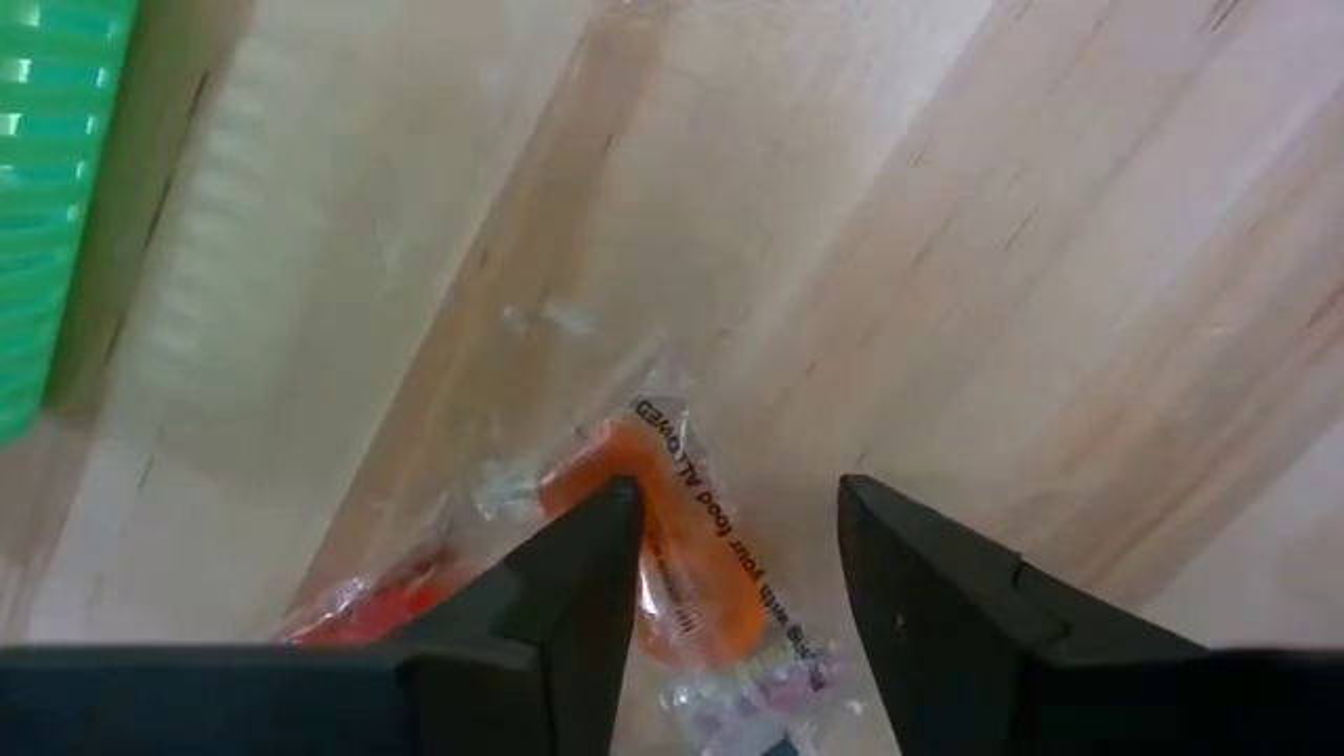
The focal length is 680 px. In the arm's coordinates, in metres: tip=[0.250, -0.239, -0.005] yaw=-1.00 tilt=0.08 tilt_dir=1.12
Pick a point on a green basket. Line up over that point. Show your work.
Green basket: pixel (64, 34)
Where the gripper would land: (740, 499)
Offset right in the picture ≈ -0.088 m
Offset up in the picture ≈ 0.068 m
Picture right, in the arm's axes = (cos(yaw), sin(yaw)) = (cos(-1.00), sin(-1.00)) = (0.540, -0.841)
Picture up, in the arm's axes = (-sin(yaw), cos(yaw)) = (0.841, 0.540)
Move = offset right * picture right + offset up * picture up = -0.088 * (0.540, -0.841) + 0.068 * (0.841, 0.540) = (0.010, 0.111) m
New position = tip + move = (0.250, -0.239) + (0.010, 0.111) = (0.260, -0.128) m
Distance to move = sqrt(0.010^2 + 0.111^2) = 0.111 m
Lined up to begin with (within 0.02 m)? 0.111 >= 0.02, so no
